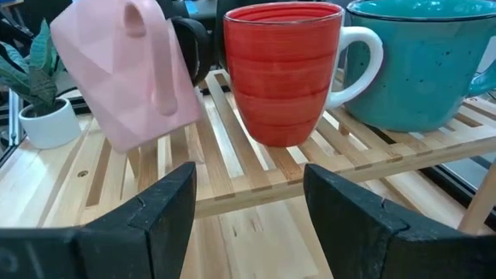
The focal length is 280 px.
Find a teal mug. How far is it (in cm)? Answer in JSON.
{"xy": [423, 53], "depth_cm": 20.5}
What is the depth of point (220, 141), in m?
0.28
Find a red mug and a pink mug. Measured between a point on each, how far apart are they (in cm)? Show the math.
Red mug: pixel (282, 71), depth ≈ 19.2 cm
Pink mug: pixel (124, 66), depth ≈ 17.9 cm
Offset across the image ≈ 10.5 cm
Depth offset = 19.2 - 17.9 = 1.3 cm
Distance = √(offset across the image² + depth offset²) = √(10.5² + 1.3²) = 10.6 cm
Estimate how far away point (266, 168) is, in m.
0.23
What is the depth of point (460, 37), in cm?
19.5
